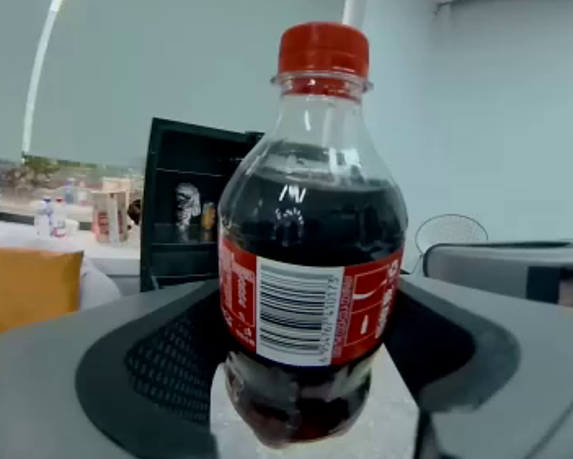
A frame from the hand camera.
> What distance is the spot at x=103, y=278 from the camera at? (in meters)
0.911 m
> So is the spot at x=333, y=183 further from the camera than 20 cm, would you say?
no
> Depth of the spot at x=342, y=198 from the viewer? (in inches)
2.8 in
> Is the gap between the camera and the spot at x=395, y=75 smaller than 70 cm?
no
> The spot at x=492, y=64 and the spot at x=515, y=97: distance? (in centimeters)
34.0 cm
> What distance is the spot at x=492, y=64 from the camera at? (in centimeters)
130.3 cm
